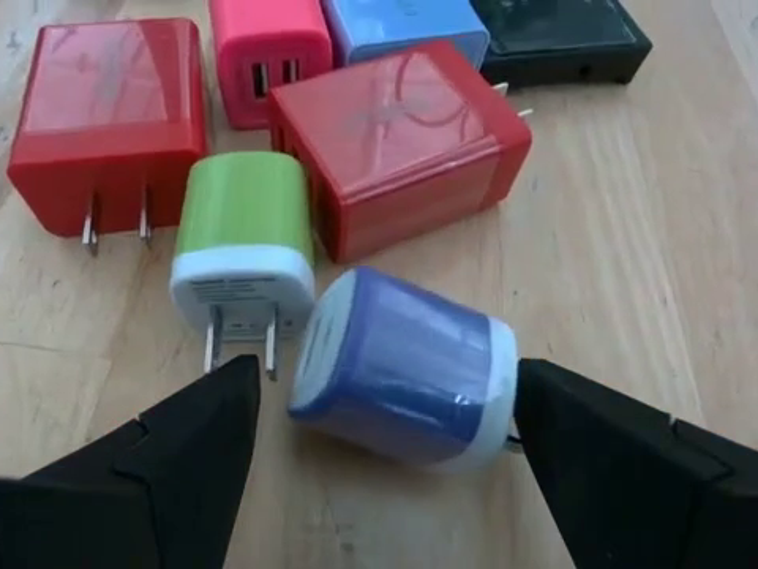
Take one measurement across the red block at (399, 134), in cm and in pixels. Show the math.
Actual size ≈ 5.0 cm
Edges: (371, 62), (435, 226)
Apparent size = sqrt((435 - 371)^2 + (226 - 62)^2) = 176 px
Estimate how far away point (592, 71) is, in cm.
17.2
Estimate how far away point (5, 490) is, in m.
0.037
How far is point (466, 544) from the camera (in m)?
0.102
